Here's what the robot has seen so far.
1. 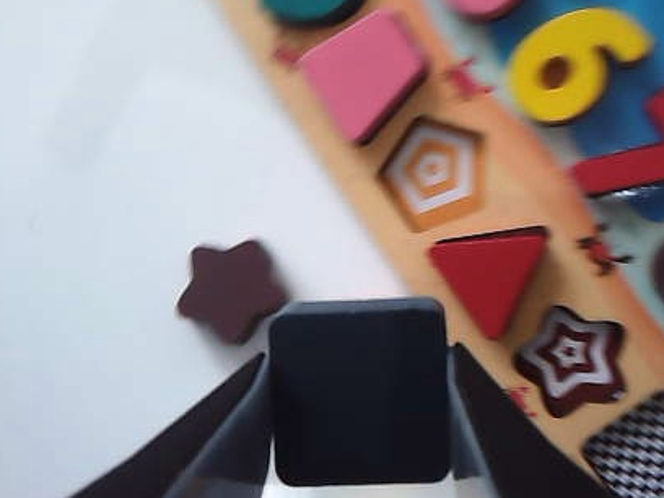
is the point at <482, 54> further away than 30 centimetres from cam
Nope

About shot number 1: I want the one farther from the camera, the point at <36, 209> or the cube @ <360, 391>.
The point at <36, 209>

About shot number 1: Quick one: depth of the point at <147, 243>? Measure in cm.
~26.1 centimetres

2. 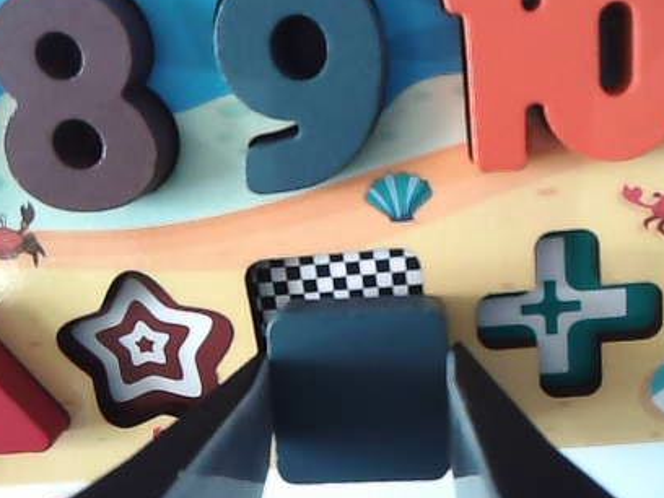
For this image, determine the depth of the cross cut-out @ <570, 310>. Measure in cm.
~15.1 centimetres

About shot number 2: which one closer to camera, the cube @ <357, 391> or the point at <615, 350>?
The cube @ <357, 391>

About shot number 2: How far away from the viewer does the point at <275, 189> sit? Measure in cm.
~14.0 centimetres

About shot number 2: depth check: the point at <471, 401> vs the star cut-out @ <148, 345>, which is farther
The star cut-out @ <148, 345>

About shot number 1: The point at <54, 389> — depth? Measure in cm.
~25.7 centimetres

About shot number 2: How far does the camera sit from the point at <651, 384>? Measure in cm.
~15.1 centimetres

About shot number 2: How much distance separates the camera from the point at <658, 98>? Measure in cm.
~12.5 centimetres

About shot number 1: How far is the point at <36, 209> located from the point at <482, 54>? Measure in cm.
~16.0 centimetres

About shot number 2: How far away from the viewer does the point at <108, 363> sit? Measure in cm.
~16.7 centimetres

